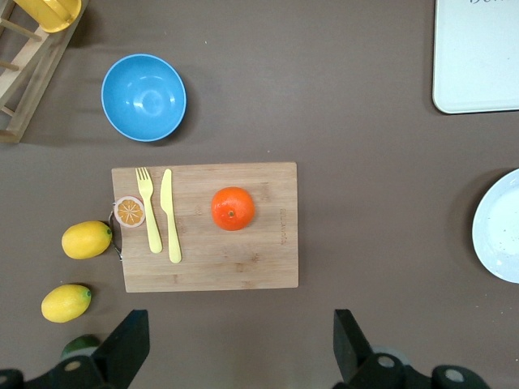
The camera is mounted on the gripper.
Is the orange at [233, 208] less likely than the wooden cutting board at [255, 257] to fit entirely within the robot hand?
=> no
Which vertical edge of the frame is the closest one to the plate at [496, 218], right or left?
=> right
